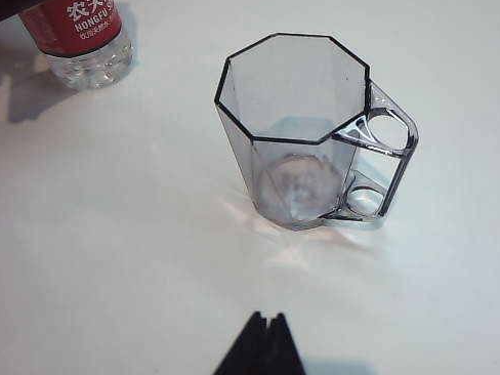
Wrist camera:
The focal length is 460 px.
depth of the mug at (298, 99)	28.8cm.
